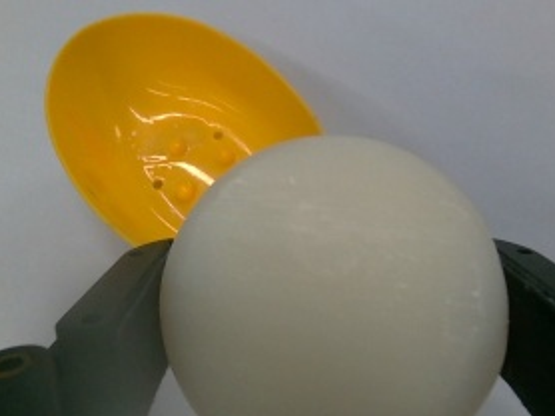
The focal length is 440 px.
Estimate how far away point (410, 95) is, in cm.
20.1
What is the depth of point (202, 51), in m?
0.166
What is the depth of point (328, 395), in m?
0.072
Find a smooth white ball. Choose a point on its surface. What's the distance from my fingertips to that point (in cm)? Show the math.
Where the fingertips would meet: pixel (321, 265), depth ≈ 11.2 cm
Smooth white ball: pixel (336, 301), depth ≈ 7.1 cm
Ahead = object depth − fingertip depth = 7.1 − 11.2 = -4.1 cm
Right of the fingertips ≈ -0.1 cm
Down from the fingertips ≈ 0.3 cm
Straight-line distance = √(ahead² + right² + down²) = √((-4.1)² + (-0.1)² + 0.3²) = 4.1 cm
